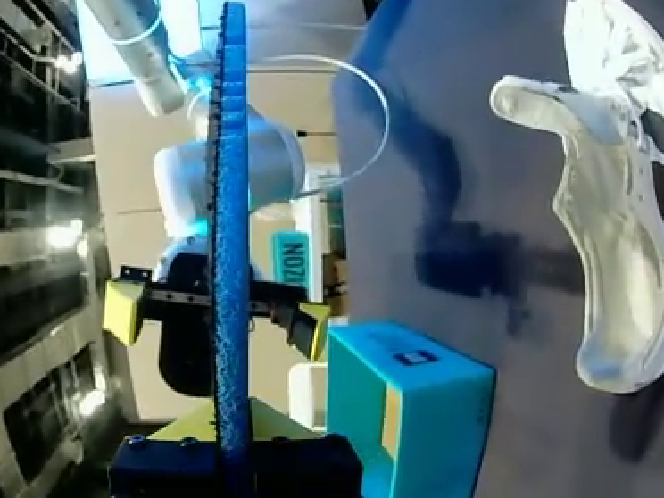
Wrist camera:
Camera-wise, the spot at pixel 375,434 or the spot at pixel 273,379, which is closer? Answer in a sentence.
Answer:
Depth-wise, of the spot at pixel 375,434 and the spot at pixel 273,379, the nearer is the spot at pixel 375,434.
What depth would a depth sensor at the camera report for the spot at pixel 0,288, in meters? Answer in a sentence.
Answer:
The spot at pixel 0,288 is at a depth of 3.68 meters.
Work out how far the spot at pixel 249,448 is from the camera's viewpoint. Answer in meters. Answer in a sentence.
Answer:
The camera is separated from the spot at pixel 249,448 by 0.08 meters.
Work out how far the spot at pixel 9,95 is from the camera's viewpoint. Answer in meters. Answer in a sentence.
Answer:
The spot at pixel 9,95 appears at a camera distance of 3.72 meters.
Depth reading at the spot at pixel 459,34, in meters? Answer in a sentence.
Answer:
From the viewpoint of this photo, the spot at pixel 459,34 is 0.45 meters away.
Distance of the spot at pixel 43,347 from the lens, in meters? Answer in a sentence.
Answer:
The camera depth at the spot at pixel 43,347 is 4.54 meters.
